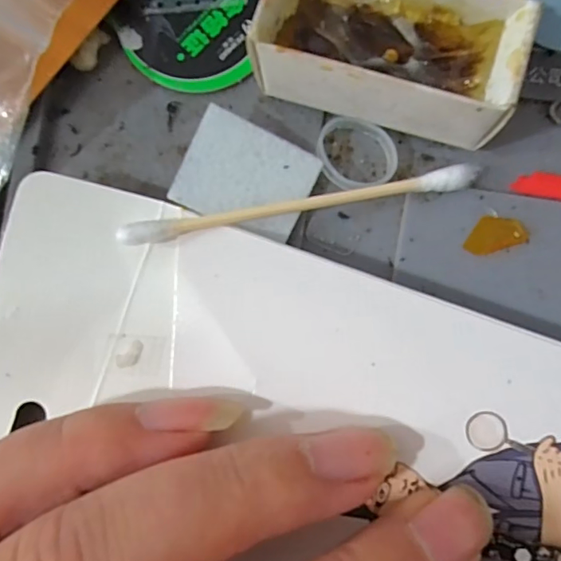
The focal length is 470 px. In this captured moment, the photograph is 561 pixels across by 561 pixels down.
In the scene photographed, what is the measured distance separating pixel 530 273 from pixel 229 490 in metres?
0.073

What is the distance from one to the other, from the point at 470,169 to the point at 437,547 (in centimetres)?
7.1

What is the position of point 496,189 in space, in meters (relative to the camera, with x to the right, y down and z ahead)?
(0.045, -0.019, 0.099)

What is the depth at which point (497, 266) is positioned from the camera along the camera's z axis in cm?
9.8

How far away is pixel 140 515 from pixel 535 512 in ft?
0.240

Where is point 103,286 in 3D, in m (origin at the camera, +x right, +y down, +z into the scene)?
(-0.037, 0.001, 0.099)

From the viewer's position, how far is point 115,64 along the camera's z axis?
10.7 cm

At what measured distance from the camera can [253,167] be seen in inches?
3.84

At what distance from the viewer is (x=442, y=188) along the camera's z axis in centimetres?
9.7

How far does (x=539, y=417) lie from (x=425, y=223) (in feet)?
0.143

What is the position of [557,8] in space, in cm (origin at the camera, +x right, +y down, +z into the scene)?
(5.3, -5.2, 9.1)

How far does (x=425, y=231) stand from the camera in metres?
0.100

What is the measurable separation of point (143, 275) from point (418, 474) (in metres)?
0.068

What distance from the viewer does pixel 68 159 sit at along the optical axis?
0.351 feet

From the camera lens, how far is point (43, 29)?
8.6 cm

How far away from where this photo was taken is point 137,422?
8.6cm

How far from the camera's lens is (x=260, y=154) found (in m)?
0.097

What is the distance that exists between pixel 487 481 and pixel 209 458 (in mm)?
54
